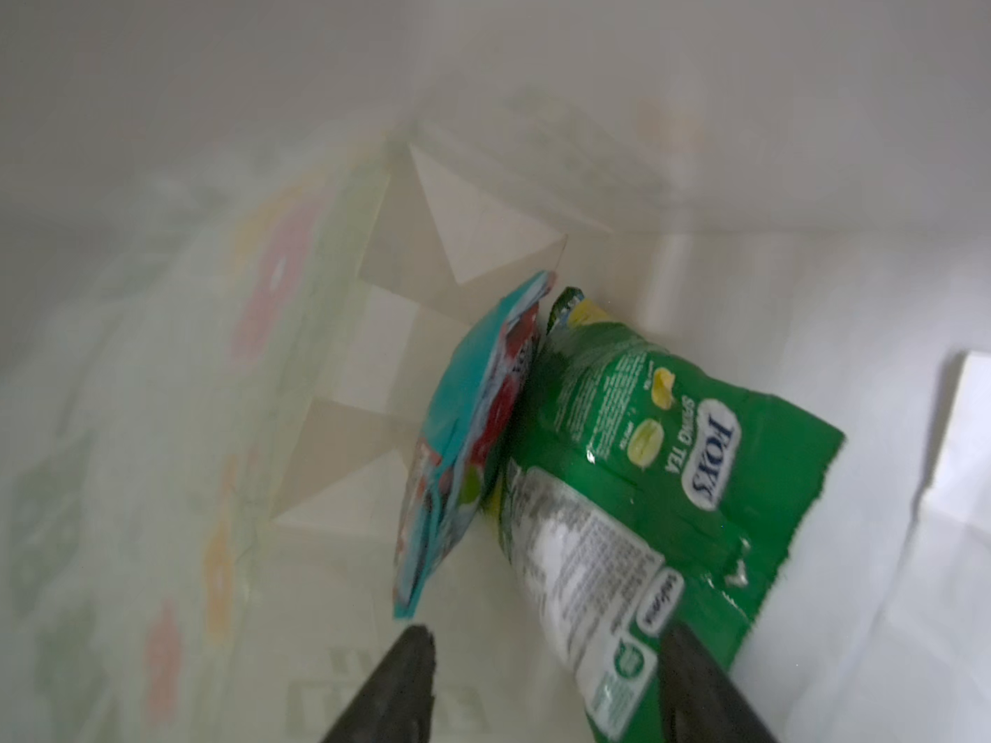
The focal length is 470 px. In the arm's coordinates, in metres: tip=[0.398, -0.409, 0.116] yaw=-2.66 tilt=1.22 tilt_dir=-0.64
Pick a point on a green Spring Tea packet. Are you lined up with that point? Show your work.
Green Spring Tea packet: pixel (654, 455)
Going straight down, the gripper lands at: (773, 663)
Error right in the picture: about -0.008 m
Error up in the picture: about 0.060 m
Picture right, in the arm's axes = (cos(yaw), sin(yaw)) = (cos(-2.66), sin(-2.66)) = (-0.886, -0.463)
Picture up, in the arm's axes = (-sin(yaw), cos(yaw)) = (0.463, -0.886)
Move = error right * picture right + error up * picture up = -0.008 * (-0.886, -0.463) + 0.060 * (0.463, -0.886) = (0.035, -0.049) m
New position = tip + move = (0.398, -0.409) + (0.035, -0.049) = (0.433, -0.458) m
Distance to move = sqrt(0.035^2 + (-0.049)^2) = 0.060 m
Lined up (within 0.02 m)? 0.060 >= 0.02, so no
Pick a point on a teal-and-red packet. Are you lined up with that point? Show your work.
Teal-and-red packet: pixel (471, 420)
Going straight down, the gripper lands at: (773, 663)
Error right in the picture: about -0.046 m
Error up in the picture: about 0.070 m
Picture right, in the arm's axes = (cos(yaw), sin(yaw)) = (cos(-2.66), sin(-2.66)) = (-0.886, -0.463)
Picture up, in the arm's axes = (-sin(yaw), cos(yaw)) = (0.463, -0.886)
Move = error right * picture right + error up * picture up = -0.046 * (-0.886, -0.463) + 0.070 * (0.463, -0.886) = (0.073, -0.041) m
New position = tip + move = (0.398, -0.409) + (0.073, -0.041) = (0.471, -0.450) m
Distance to move = sqrt(0.073^2 + (-0.041)^2) = 0.084 m
Lined up (within 0.02 m)? 0.084 >= 0.02, so no
